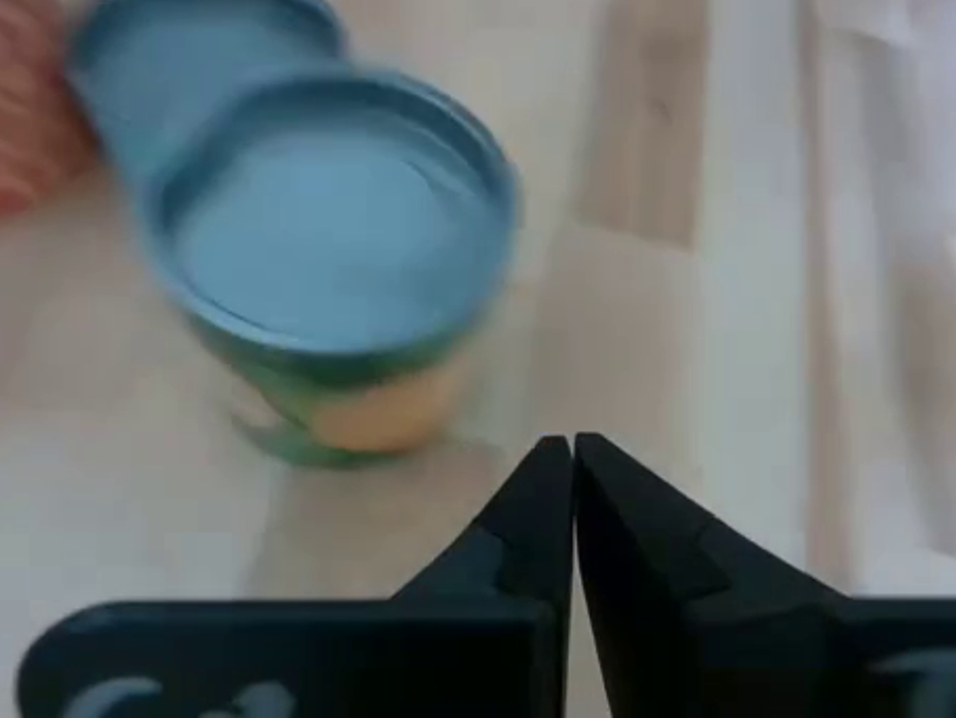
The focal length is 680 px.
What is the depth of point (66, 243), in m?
0.169
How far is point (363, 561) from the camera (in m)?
0.144
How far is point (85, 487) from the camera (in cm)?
14.2
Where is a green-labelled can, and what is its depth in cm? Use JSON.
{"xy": [329, 213], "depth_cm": 12.0}
